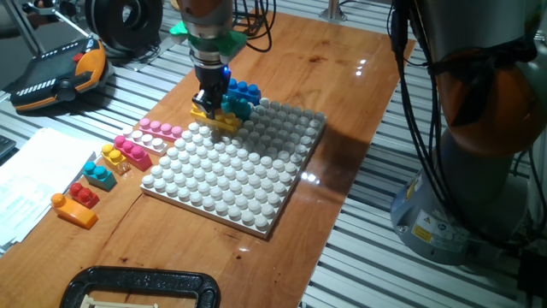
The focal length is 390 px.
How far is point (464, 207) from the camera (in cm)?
66.3
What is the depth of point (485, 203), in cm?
65.3
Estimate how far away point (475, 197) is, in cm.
65.1
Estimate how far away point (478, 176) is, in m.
0.652
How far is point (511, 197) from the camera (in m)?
0.671
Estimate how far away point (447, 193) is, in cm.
66.8
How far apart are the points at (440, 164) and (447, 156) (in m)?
0.018
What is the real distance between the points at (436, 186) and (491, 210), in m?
0.096
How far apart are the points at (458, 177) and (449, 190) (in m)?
0.026
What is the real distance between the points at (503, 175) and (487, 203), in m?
0.052
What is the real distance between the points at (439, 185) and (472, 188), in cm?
5.0
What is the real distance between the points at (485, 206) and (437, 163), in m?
0.103
